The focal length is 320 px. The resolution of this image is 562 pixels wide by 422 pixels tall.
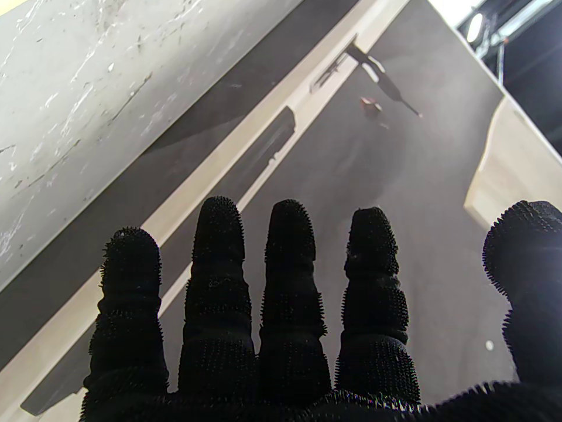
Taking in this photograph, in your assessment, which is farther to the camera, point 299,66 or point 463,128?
point 463,128

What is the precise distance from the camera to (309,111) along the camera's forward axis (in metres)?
0.675

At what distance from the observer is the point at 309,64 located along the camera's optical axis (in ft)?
2.361

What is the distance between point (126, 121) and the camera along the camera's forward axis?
1.222ft

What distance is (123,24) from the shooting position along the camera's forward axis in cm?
26.0

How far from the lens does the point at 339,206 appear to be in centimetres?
62.6

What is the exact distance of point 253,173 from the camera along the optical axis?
56.7 cm

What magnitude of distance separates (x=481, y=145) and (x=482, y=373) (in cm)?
61.5

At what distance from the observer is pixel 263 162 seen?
1.917ft

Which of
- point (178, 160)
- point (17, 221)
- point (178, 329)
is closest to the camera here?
point (17, 221)

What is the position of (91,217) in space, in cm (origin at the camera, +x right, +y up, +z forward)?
(-25.4, -0.8, 43.4)

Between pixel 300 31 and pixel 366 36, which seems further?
pixel 366 36

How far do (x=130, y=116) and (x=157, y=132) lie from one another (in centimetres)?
11.3

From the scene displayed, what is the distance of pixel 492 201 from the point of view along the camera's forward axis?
33.22 inches

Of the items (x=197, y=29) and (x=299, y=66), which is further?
(x=299, y=66)

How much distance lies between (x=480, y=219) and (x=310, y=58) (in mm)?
576

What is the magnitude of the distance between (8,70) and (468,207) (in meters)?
0.877

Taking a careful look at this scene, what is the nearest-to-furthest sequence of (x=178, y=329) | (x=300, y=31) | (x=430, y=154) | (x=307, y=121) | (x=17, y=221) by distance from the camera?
(x=17, y=221) → (x=178, y=329) → (x=307, y=121) → (x=300, y=31) → (x=430, y=154)

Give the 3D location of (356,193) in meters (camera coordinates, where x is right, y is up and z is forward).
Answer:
(0.156, 0.036, 0.655)

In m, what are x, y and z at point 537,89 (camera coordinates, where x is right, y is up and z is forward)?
(2.810, 1.329, 3.411)

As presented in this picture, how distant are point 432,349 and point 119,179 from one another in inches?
24.45

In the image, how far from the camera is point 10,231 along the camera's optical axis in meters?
0.310

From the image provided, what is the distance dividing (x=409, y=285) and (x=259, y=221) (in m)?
0.332
